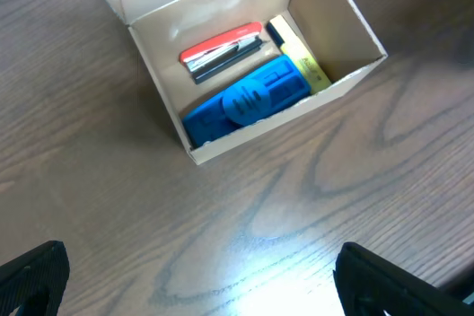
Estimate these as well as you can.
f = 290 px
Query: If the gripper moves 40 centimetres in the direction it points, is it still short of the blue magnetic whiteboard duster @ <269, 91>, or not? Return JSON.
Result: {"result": false}
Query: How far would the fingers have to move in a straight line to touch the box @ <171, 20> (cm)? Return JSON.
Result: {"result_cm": 25.7}
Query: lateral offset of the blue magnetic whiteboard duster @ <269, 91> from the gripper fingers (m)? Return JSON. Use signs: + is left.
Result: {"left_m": -0.079}
